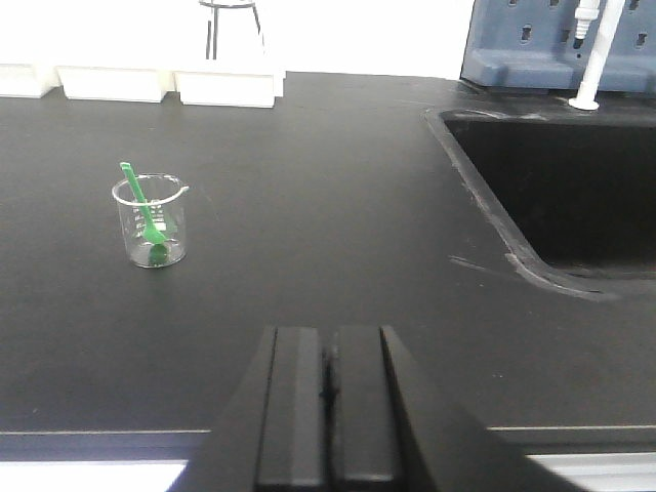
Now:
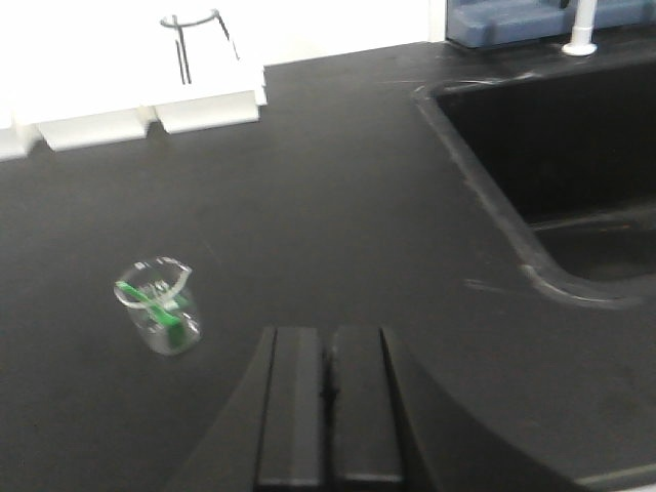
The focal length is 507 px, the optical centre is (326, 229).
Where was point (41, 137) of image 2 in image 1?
[59, 84]
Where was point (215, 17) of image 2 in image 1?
[251, 7]
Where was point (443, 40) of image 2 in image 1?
[457, 79]
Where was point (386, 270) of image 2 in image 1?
[376, 237]
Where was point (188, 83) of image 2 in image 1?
[212, 59]
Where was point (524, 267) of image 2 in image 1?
[509, 255]
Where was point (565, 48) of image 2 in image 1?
[570, 101]
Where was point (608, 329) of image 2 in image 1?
[584, 314]
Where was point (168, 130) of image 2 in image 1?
[184, 101]
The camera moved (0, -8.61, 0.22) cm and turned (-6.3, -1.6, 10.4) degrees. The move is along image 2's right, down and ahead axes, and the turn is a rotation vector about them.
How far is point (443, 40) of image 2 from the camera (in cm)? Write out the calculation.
Match in image 1: (457, 79)
Lens distortion: small
Without the rotation = (457, 79) rotated by (6.3, 1.6, -10.4) degrees = (442, -9)
Parallax in y = -9 - 40 = -49 px
Pixels from centre = -9 - 229 = -238 px
Depth = (focal length · move down - pixels from centre · move ahead) / parallax = (507 · (-8.61) - (-238) · 0.22) / (-49) = (-4365.27 - (-52.36)) / (-49) = -4312.91 / (-49) = 88.0 cm
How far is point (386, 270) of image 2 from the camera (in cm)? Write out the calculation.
Match in image 1: (376, 237)
Lens distortion: small
Without the rotation = (376, 237) rotated by (6.3, 1.6, -10.4) degrees = (386, 171)
Parallax in y = 171 - 270 = -99 px
Pixels from centre = 171 - 229 = -58 px
Depth = (focal length · move down - pixels from centre · move ahead) / parallax = (507 · (-8.61) - (-58) · 0.22) / (-99) = (-4365.27 - (-12.76)) / (-99) = -4352.51 / (-99) = 44.0 cm
